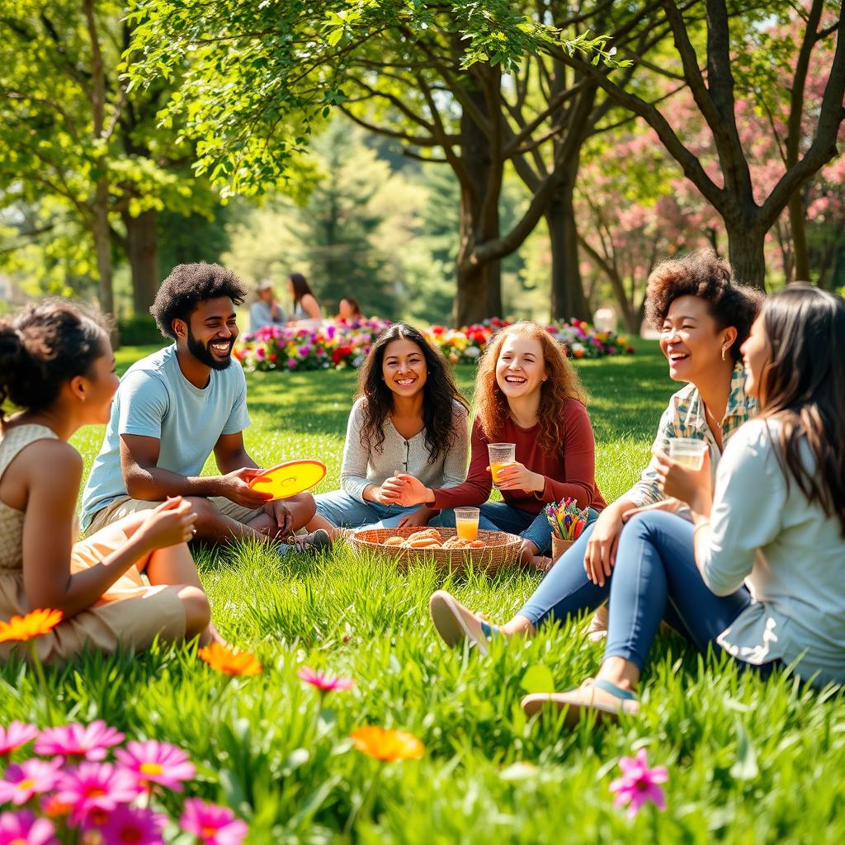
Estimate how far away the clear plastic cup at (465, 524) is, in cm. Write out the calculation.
Edge pixels: (467, 507), (467, 541)
Physical size ≈ 15.9 cm
Apparent size = 541 - 507 = 34 px
Focal length ≈ 990 px
Depth = focal length * physical size / apparent size = 990 * 15.9 / 34 = 463.0 cm
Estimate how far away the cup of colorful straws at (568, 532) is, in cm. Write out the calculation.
Edge pixels: (555, 501), (555, 561)
Physical size ≈ 27.4 cm
Apparent size = 561 - 501 = 60 px
Depth = focal length * physical size / apparent size = 990 * 27.4 / 60 = 452.1 cm
